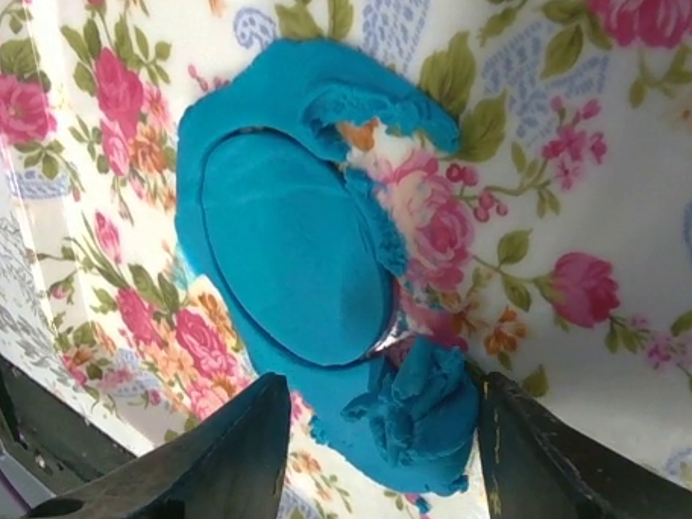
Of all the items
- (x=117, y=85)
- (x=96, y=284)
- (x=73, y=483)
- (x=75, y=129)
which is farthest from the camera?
(x=73, y=483)

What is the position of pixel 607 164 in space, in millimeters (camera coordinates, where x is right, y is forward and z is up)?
(45, 112, 16)

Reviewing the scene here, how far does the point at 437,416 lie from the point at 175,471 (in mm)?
77

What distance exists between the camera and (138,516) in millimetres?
68

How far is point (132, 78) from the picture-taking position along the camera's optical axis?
0.194 metres

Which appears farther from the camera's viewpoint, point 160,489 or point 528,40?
point 528,40

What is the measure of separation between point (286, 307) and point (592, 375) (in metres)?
0.084

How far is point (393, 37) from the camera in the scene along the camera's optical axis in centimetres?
13.1

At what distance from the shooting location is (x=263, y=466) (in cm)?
11.6

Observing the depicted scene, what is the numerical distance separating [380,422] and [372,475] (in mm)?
30

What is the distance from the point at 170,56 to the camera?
0.179 metres

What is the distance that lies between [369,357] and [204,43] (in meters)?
0.088

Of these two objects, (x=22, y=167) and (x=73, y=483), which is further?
(x=73, y=483)

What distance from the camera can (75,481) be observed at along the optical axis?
417mm

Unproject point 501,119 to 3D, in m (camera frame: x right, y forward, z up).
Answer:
(0.029, 0.122, 0.026)

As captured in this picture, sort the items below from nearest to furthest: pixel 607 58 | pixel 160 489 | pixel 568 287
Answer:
1. pixel 160 489
2. pixel 607 58
3. pixel 568 287

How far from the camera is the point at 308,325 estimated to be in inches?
6.97

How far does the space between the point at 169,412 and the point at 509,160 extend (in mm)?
205

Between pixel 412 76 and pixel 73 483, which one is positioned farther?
pixel 73 483

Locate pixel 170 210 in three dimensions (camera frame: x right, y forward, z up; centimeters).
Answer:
(-5.4, 20.9, 1.5)

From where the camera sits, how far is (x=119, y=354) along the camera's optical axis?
289 millimetres

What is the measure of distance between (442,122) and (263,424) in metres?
0.066

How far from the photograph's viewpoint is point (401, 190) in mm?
144
